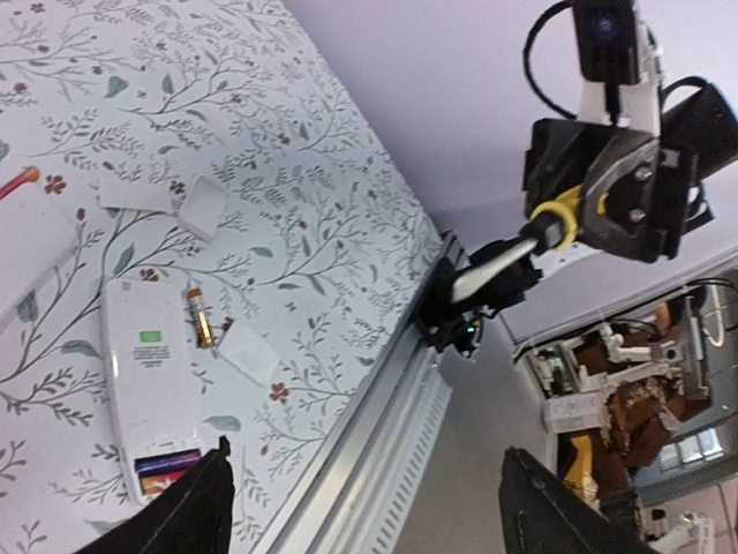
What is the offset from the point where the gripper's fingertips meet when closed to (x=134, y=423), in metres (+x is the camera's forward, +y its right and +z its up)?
(0.089, -0.129, -0.032)

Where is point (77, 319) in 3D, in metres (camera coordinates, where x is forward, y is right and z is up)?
(0.192, -0.173, -0.028)

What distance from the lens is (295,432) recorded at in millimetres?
289

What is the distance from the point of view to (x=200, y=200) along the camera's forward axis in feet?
0.991

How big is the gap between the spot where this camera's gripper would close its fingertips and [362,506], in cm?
25.7

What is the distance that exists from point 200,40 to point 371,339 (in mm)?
401

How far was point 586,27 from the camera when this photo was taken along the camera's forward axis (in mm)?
154

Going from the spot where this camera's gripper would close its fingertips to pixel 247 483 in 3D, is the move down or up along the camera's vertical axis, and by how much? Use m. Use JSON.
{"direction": "down", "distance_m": 0.093}

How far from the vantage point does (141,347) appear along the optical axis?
0.673ft

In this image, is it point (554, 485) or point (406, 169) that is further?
point (406, 169)

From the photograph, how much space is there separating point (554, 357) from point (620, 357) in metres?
0.343

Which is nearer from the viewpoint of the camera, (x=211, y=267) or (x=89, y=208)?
(x=89, y=208)

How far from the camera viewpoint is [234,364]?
10.61 inches

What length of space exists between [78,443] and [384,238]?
17.15 inches

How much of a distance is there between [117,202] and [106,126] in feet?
0.241

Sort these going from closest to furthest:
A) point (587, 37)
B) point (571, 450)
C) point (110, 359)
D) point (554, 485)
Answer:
point (554, 485)
point (587, 37)
point (110, 359)
point (571, 450)

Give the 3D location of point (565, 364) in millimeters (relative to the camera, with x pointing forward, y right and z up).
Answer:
(1062, 601, -278)

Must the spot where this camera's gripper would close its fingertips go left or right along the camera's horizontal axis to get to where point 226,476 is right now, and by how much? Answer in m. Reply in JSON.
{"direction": "left", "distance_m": 0.037}

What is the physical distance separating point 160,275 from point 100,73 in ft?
0.638

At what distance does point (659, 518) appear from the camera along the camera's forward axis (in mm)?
2201

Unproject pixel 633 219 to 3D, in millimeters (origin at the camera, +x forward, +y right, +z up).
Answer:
(166, 135, 26)

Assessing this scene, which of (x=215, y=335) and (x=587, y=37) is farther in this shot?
(x=215, y=335)

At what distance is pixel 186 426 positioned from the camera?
0.208m

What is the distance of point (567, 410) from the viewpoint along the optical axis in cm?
75.0

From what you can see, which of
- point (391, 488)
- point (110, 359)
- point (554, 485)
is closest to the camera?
point (554, 485)

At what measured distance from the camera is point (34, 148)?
0.642ft

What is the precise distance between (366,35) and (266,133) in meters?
0.381
